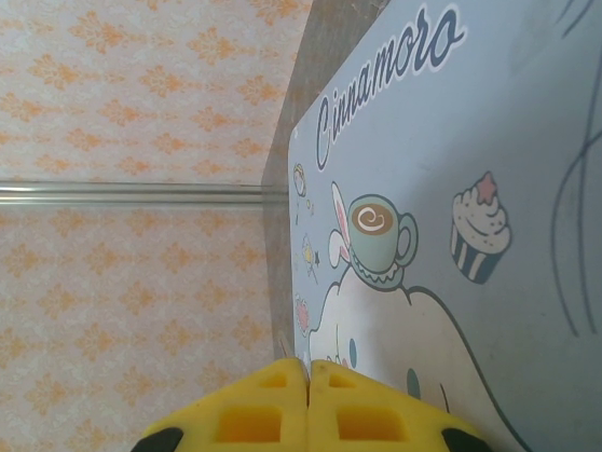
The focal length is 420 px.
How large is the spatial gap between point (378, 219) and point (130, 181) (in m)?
0.750

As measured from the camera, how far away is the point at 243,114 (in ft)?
2.037

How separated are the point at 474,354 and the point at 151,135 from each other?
65.5 centimetres

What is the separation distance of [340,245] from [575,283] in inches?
2.87

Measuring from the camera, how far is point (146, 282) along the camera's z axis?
2.428ft

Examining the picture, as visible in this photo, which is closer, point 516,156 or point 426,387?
point 516,156

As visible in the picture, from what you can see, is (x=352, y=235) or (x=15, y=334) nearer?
(x=352, y=235)

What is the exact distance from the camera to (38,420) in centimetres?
63.0

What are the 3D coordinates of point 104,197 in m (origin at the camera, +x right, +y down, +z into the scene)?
(-0.352, -0.050, 0.760)

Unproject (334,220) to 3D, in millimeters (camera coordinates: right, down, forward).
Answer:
(10, -2, 125)

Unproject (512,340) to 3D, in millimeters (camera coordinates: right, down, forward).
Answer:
(32, 17, 63)

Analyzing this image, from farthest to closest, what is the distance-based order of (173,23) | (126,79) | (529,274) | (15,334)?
(15,334)
(126,79)
(173,23)
(529,274)

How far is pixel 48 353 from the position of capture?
0.666 m

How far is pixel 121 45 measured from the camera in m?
0.486

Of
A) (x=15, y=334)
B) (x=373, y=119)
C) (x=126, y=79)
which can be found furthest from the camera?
(x=15, y=334)

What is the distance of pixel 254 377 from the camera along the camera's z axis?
0.082 metres

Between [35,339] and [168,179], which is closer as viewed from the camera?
[35,339]

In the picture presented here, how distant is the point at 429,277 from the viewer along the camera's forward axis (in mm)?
82

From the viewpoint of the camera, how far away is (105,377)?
2.199 ft

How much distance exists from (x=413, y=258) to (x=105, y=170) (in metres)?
0.743

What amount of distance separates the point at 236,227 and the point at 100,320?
0.283m

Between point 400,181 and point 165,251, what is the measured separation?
731 millimetres

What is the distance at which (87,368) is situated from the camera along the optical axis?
67.0cm
